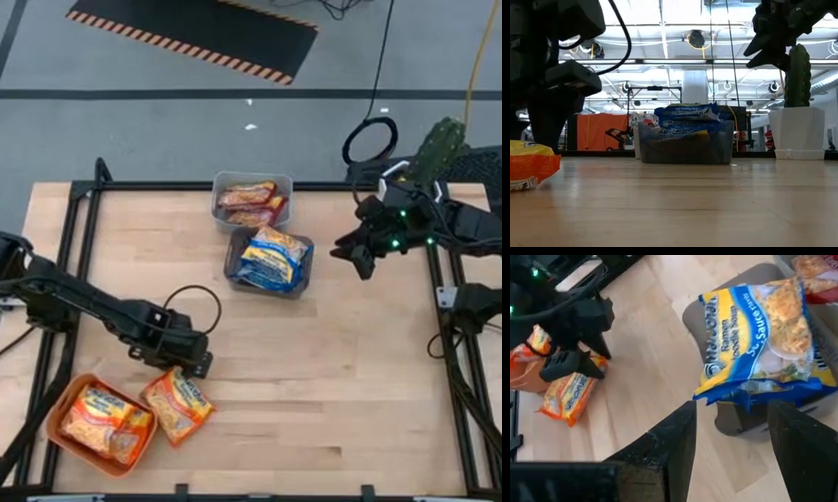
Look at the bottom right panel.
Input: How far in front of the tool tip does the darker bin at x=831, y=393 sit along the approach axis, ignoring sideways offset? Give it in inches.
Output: 4.4 inches
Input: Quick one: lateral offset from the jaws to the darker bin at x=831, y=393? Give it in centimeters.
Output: right 10.3 centimeters
